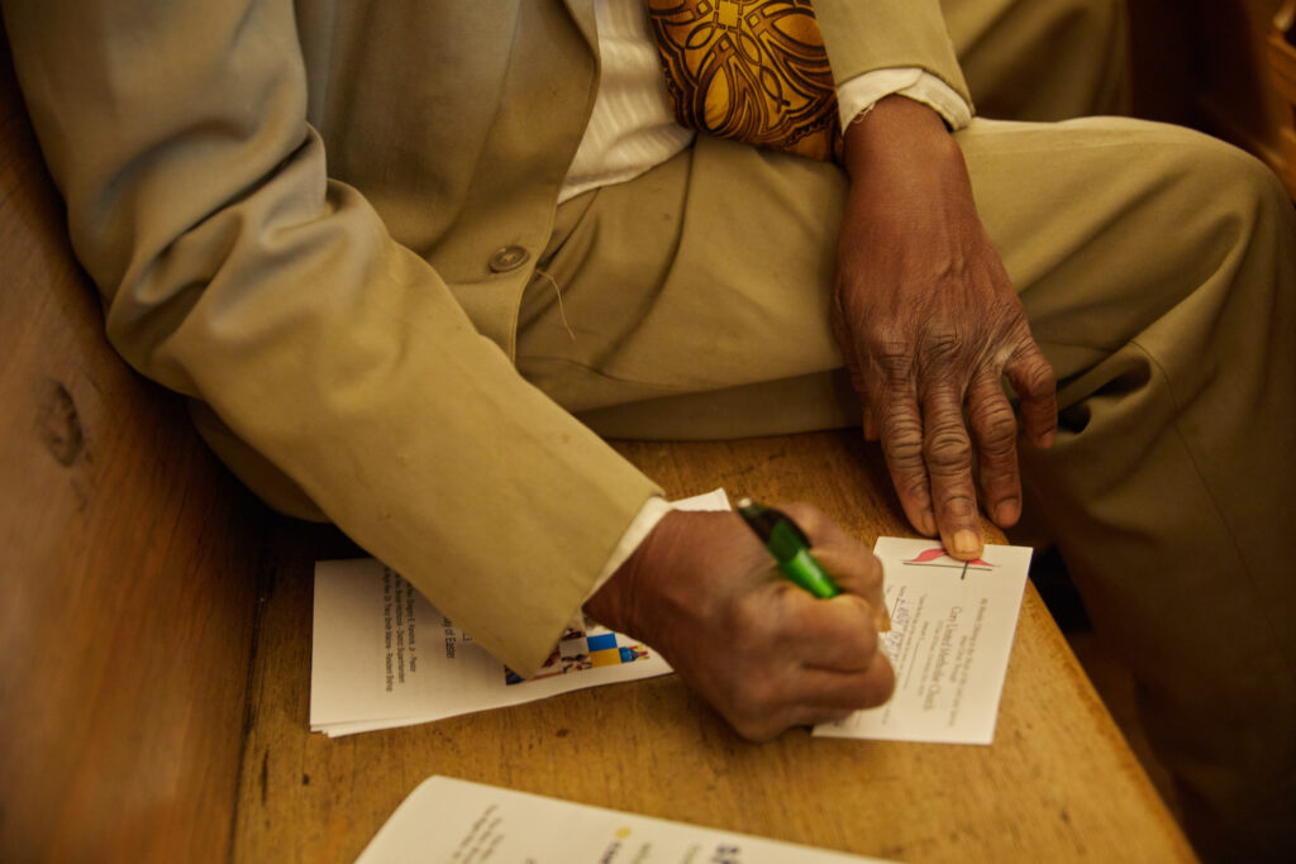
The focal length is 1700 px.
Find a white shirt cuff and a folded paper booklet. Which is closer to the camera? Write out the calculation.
White shirt cuff: pixel (901, 86), depth ≈ 91.7 cm
Folded paper booklet: pixel (439, 657), depth ≈ 80.1 cm
Comparison: 80.1 < 91.7
Closer to the camera: folded paper booklet
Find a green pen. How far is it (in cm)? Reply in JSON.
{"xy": [789, 547], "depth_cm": 70.1}
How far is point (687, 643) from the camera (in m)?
0.71
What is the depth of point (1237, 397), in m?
0.89
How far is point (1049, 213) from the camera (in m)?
0.90
